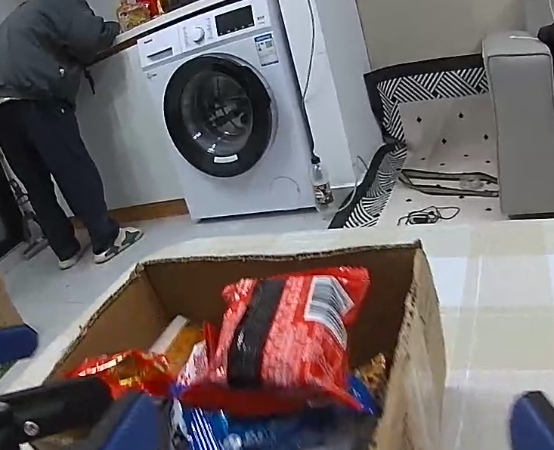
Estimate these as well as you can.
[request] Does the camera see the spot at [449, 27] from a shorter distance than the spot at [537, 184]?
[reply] No.
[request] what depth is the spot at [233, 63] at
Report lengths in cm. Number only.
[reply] 172
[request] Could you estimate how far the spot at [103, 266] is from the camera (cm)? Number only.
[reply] 205
